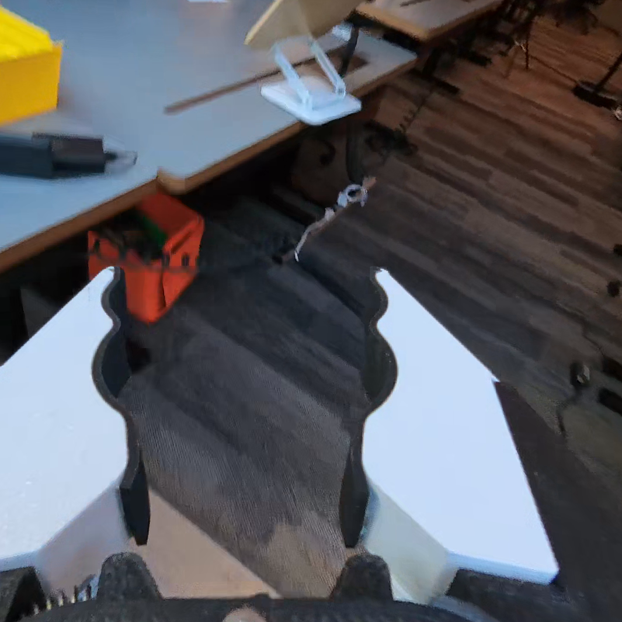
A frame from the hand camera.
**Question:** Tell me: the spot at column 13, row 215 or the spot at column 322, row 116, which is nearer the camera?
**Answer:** the spot at column 13, row 215

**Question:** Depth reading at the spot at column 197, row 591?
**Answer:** approximately 99.5 cm

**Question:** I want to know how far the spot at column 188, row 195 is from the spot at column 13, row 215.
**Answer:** approximately 143.6 cm

